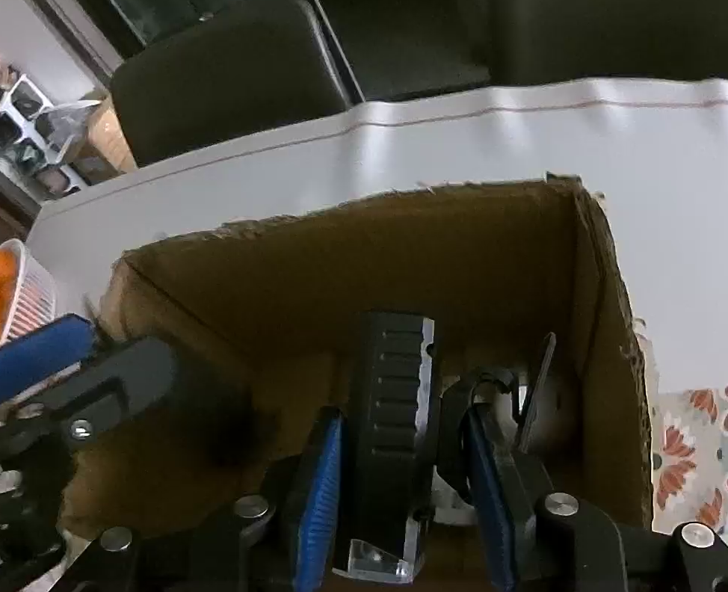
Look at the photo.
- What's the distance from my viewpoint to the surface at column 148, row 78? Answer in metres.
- Approximately 0.525 m.
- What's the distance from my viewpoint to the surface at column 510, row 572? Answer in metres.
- Approximately 0.063 m.
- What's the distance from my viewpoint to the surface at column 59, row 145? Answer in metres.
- Approximately 1.412 m.
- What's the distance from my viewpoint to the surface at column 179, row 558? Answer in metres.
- Approximately 0.067 m.
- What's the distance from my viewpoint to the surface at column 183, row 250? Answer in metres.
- Approximately 0.207 m.
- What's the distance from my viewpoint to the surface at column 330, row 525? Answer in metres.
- Approximately 0.089 m.
